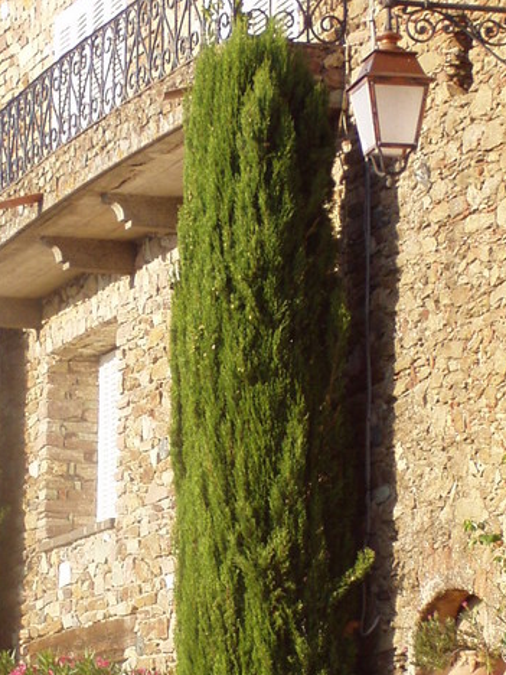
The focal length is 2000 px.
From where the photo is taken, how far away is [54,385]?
17.1 meters

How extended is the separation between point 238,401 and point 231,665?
1.58 meters

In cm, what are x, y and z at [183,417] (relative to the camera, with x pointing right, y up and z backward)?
(-43, -50, -1241)

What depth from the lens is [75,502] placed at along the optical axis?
1708cm

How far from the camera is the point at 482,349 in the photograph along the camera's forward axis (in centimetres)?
1128

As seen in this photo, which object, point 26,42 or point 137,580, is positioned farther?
point 26,42

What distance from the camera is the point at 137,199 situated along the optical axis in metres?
14.6

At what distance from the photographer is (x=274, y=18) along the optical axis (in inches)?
498

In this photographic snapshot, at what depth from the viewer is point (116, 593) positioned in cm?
1523

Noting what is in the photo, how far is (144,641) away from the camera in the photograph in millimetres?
14569

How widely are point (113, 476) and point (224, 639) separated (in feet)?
16.4

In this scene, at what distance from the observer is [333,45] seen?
42.6ft

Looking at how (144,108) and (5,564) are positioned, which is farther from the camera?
(5,564)

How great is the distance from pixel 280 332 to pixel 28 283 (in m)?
5.51

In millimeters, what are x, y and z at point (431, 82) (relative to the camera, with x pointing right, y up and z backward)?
(1022, 1454, -11512)

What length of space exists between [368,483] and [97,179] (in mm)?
3330

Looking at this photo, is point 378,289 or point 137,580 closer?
point 378,289

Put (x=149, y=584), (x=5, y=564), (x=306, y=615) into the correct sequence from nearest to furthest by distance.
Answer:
(x=306, y=615)
(x=149, y=584)
(x=5, y=564)

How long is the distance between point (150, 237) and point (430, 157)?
3814 mm

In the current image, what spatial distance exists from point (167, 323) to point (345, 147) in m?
2.56

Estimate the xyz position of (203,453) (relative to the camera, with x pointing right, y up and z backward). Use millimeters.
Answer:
(-297, -702, -12074)

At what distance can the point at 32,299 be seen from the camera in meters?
17.6

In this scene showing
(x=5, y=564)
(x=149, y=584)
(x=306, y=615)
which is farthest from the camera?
(x=5, y=564)
